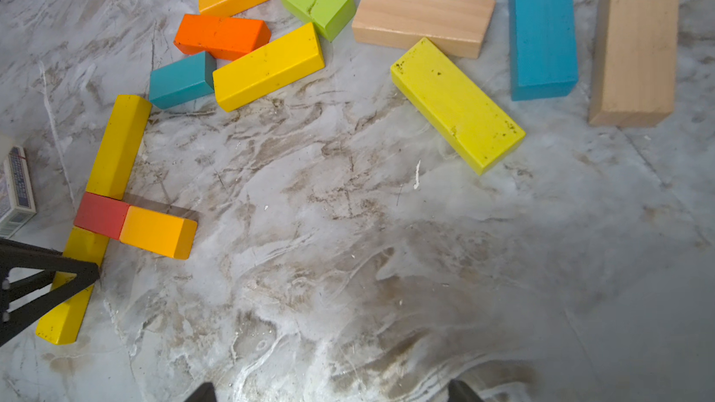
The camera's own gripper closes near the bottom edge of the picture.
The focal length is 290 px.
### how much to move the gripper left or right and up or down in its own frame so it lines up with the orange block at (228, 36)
3.5 inches left and 4.6 inches up

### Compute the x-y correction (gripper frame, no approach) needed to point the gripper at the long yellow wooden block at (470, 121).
3.1 inches right and 2.6 inches up

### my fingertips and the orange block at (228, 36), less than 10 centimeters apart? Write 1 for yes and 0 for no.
0

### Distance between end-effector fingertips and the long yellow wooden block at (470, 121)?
~6.2 inches

